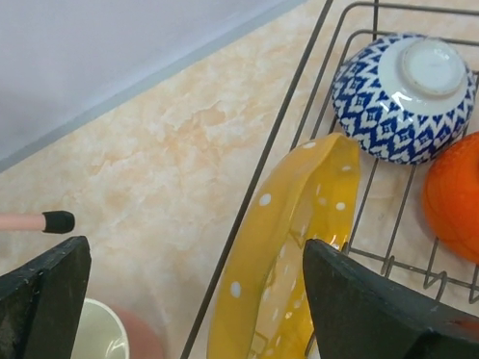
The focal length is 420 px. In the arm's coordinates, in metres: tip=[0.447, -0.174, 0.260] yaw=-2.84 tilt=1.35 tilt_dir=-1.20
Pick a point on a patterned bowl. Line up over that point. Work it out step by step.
Patterned bowl: at (405, 85)
Where the gripper would land: (223, 284)
Gap right in the image ≈ 0.124 m
Gap up in the image ≈ 0.168 m
Image right, in the arm's axes = (cos(yaw), sin(yaw)) = (cos(-2.84), sin(-2.84)) = (-0.955, -0.297)
Image up, in the arm's axes = (-sin(yaw), cos(yaw)) = (0.297, -0.955)
Move = gap right × image right + gap up × image up = 0.124 × (-0.955, -0.297) + 0.168 × (0.297, -0.955) = (-0.069, -0.197) m
New position = tip + move = (0.447, -0.174) + (-0.069, -0.197) = (0.378, -0.371) m
Distance to move = √((-0.069)² + (-0.197)²) = 0.209 m
Lined up already (within 0.02 m)? 0.209 ≥ 0.02, so no
